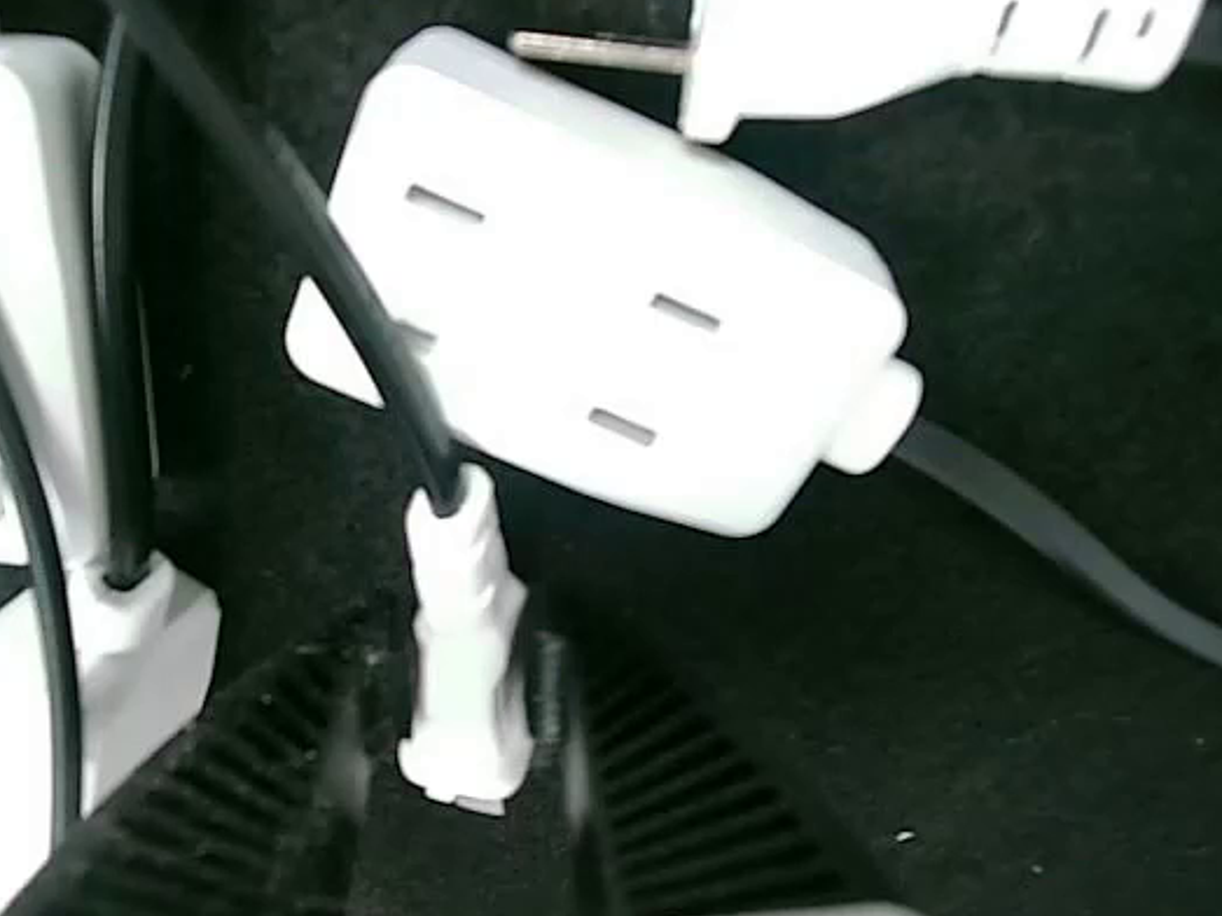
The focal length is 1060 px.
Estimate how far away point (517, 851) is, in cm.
16.3
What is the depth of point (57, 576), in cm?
11.4
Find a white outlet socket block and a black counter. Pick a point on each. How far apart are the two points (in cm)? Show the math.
White outlet socket block: pixel (618, 370), depth: about 10.1 cm
Black counter: pixel (1075, 868), depth: about 15.4 cm
Gap across the image: about 9.8 cm
Depth gap = 15.4 - 10.1 = 5.3 cm
Total distance = sqrt(gap across the image^2 + depth gap^2) = sqrt(9.8^2 + 5.3^2) = 11.1 cm
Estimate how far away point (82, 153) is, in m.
0.104
